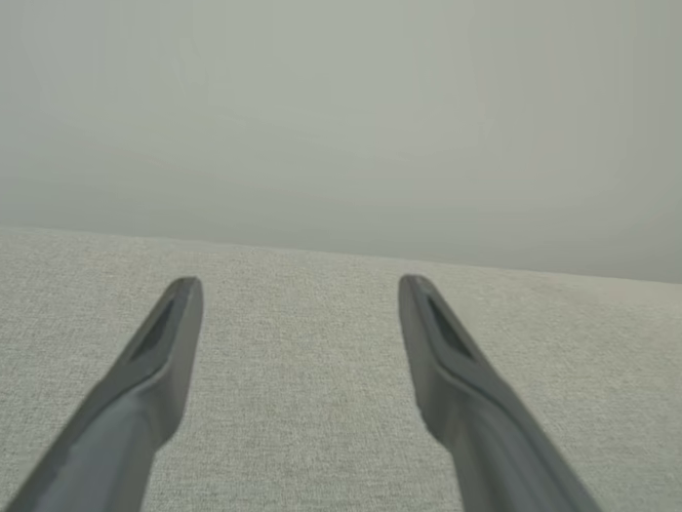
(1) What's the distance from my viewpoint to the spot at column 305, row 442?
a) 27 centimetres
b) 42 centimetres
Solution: a)
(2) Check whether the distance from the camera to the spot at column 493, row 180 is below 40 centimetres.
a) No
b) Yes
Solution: a)
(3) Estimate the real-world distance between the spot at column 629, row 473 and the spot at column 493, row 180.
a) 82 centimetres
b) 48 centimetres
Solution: b)
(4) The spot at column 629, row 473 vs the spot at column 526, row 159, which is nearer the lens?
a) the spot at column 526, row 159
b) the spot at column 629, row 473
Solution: b)
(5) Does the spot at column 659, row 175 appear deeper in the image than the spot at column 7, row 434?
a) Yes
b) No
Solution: a)
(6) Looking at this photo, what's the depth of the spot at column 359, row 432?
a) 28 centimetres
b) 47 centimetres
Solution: a)
